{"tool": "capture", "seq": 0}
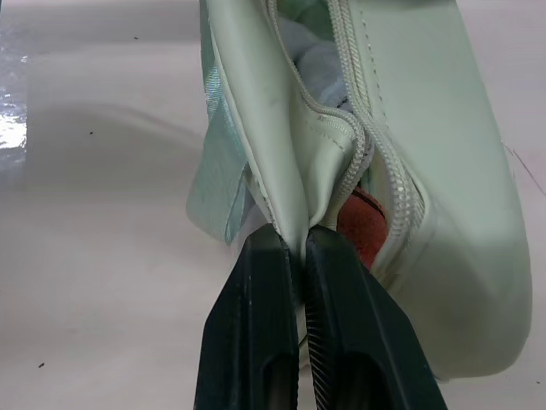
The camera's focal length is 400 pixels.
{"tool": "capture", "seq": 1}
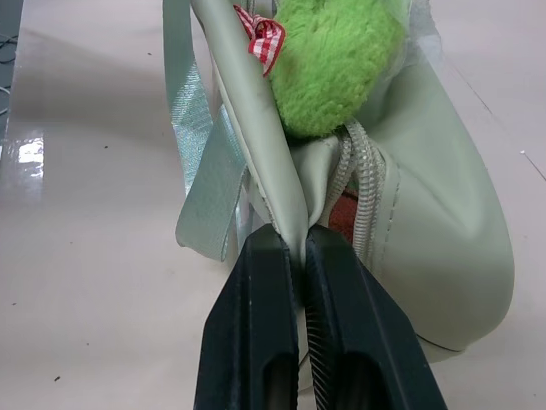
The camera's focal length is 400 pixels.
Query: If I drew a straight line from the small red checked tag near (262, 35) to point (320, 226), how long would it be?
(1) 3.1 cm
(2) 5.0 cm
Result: 2
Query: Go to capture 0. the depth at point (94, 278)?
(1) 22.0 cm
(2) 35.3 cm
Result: 1
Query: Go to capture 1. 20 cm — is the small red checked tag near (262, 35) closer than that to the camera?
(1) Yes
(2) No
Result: 1
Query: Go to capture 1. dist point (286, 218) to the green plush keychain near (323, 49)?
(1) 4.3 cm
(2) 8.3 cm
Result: 1
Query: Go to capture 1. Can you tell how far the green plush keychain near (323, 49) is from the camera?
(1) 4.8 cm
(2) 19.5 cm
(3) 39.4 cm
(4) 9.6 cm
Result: 4
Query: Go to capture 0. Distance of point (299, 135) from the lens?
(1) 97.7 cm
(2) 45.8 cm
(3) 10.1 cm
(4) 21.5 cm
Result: 3
